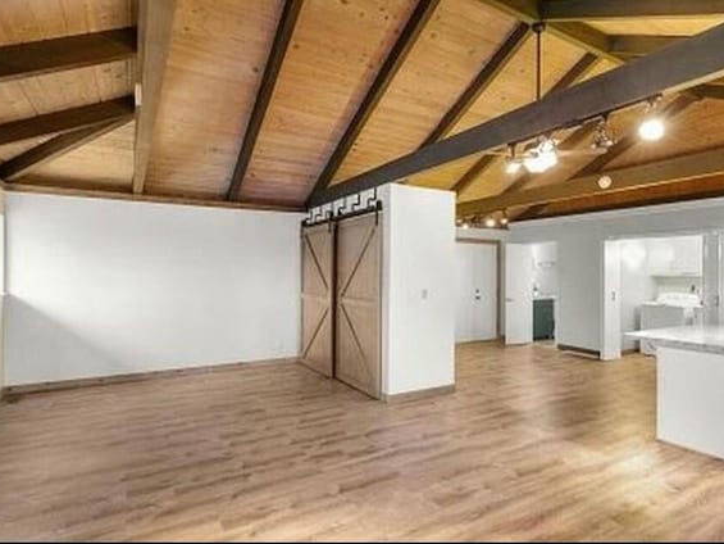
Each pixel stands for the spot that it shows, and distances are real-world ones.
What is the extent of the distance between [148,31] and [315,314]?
5024 millimetres

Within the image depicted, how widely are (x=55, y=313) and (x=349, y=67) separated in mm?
4782

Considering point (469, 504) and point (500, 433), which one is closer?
point (469, 504)

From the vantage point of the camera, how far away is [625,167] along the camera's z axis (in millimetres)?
6206

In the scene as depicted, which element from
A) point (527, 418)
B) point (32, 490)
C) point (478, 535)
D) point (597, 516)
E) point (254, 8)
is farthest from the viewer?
point (527, 418)

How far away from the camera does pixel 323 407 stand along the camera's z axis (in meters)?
5.06

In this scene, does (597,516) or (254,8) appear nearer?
(597,516)

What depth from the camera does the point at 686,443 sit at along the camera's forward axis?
384 centimetres

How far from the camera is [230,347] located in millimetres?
7151

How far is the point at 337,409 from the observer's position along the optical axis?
4969 mm

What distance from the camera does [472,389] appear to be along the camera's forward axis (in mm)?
5817

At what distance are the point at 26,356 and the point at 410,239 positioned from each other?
496cm

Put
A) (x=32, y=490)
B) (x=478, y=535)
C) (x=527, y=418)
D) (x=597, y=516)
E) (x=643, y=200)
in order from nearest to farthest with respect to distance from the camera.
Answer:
(x=478, y=535) → (x=597, y=516) → (x=32, y=490) → (x=527, y=418) → (x=643, y=200)

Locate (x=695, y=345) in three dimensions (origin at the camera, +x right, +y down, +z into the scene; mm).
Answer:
(2806, 620, 3775)

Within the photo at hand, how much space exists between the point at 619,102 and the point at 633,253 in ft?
21.8

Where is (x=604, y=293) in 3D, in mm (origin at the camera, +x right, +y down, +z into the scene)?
(4268, 372, 7955)

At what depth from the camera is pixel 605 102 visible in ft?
10.0

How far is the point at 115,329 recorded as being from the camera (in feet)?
20.9

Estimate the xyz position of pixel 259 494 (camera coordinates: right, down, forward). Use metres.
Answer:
(-0.67, 1.47, 3.07)

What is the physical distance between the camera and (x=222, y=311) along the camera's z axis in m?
7.10

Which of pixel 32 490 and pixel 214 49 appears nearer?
pixel 32 490

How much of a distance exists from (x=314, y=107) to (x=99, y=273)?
3.67 metres

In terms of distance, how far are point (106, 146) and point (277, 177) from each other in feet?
6.96
